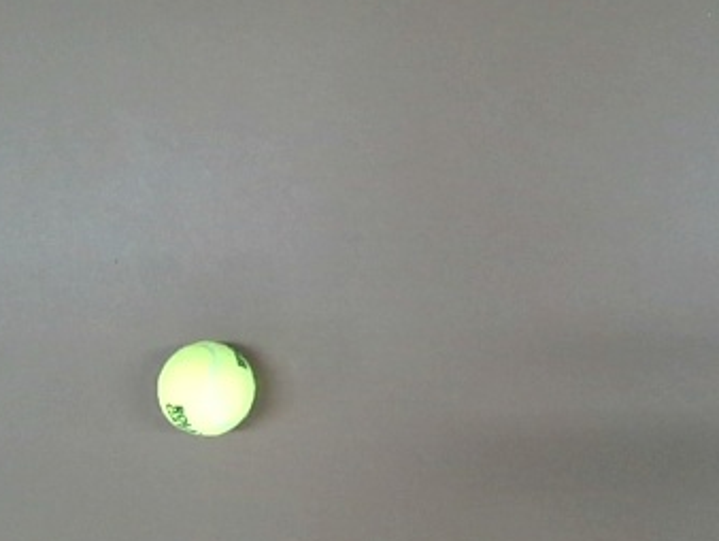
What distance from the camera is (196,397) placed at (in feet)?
1.871

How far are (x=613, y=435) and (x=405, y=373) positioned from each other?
166 mm

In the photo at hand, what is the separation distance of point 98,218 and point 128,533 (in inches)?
9.56

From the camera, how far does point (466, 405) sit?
0.622 m

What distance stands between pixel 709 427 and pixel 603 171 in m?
0.211

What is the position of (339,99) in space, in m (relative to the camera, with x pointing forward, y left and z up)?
(0.623, 0.015, 0.127)

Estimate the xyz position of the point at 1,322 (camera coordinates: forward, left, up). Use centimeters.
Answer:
(63.4, 27.3, -4.0)

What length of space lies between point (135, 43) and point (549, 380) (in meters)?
0.401

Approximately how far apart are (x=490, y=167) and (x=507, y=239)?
0.056 meters

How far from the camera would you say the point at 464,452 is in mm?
623

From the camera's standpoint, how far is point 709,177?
614 millimetres

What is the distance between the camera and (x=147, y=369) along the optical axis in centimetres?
63.1

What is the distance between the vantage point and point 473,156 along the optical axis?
62.0 cm

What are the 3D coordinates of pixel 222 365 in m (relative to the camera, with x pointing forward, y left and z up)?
(0.578, 0.095, -0.067)

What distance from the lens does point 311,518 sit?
24.72 inches

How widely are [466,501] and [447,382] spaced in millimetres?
93

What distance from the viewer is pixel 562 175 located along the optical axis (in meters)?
0.618

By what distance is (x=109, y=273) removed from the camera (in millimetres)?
630
